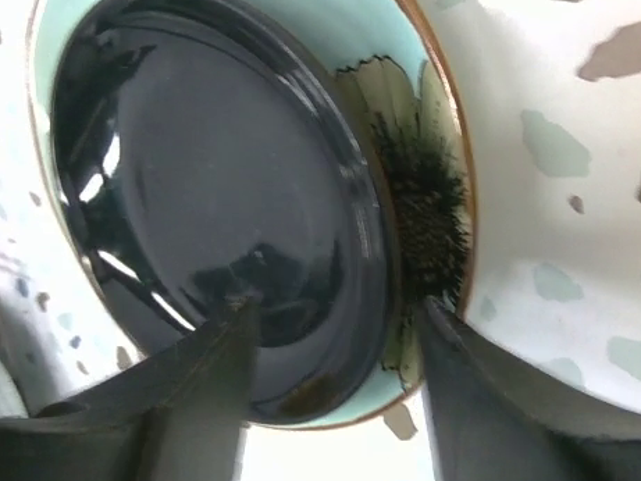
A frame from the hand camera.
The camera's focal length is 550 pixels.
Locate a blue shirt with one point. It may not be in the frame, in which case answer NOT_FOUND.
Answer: NOT_FOUND
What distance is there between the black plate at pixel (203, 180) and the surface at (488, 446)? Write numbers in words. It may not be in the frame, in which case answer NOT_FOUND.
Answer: fourteen centimetres
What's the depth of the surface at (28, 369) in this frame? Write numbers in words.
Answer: forty centimetres
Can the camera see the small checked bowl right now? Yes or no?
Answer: no
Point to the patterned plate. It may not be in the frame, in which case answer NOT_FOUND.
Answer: (419, 166)
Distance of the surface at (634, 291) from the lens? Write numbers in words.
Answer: fifteen centimetres
